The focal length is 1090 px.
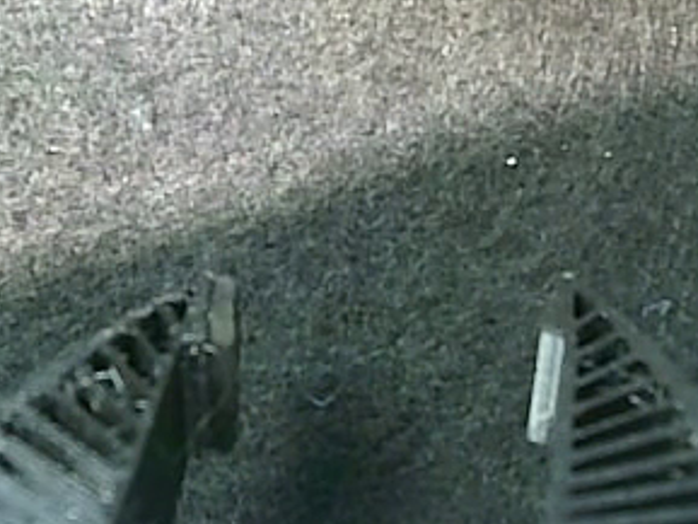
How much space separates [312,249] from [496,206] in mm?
28

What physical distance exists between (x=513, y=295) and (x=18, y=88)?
0.267 feet

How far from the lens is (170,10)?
0.17m

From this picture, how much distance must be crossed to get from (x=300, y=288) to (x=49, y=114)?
4.7cm

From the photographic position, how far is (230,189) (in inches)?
6.46

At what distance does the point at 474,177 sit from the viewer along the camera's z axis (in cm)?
16.3

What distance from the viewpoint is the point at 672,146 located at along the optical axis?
162 millimetres

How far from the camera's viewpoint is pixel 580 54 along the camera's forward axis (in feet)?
0.53

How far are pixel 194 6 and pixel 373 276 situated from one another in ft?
0.16

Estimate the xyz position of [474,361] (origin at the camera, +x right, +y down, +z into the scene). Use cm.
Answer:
(1.8, 1.4, 16.4)

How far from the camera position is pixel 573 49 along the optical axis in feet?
0.53

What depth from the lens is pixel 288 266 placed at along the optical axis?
0.539 feet

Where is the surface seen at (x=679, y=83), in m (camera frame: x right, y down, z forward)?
(0.048, -0.026, 0.162)

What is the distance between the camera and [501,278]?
0.16 metres

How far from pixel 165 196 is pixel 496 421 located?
2.30 inches

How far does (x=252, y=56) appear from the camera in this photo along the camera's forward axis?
16.4 centimetres

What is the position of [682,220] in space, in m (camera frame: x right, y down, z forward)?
(0.048, -0.006, 0.162)

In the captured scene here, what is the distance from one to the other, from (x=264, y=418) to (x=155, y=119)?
0.156 ft
